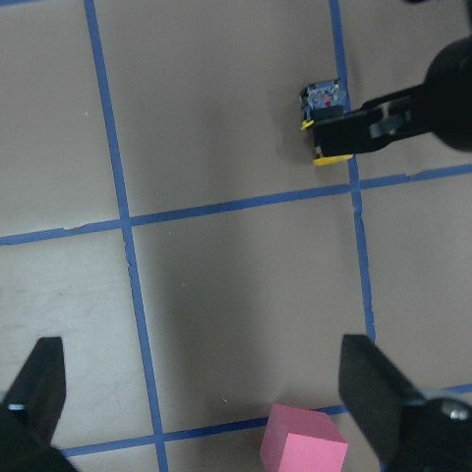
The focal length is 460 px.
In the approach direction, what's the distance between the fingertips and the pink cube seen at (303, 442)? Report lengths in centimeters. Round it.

Roughly 24 cm ahead of the tips.

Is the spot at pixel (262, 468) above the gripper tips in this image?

No.

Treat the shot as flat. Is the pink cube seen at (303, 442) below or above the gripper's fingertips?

In the shot, the pink cube seen at (303, 442) is below the gripper's fingertips.

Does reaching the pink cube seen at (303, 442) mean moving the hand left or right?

Hmm, right.

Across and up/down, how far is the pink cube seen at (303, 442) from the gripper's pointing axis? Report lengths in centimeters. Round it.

Move the gripper 11 cm right and 21 cm down.

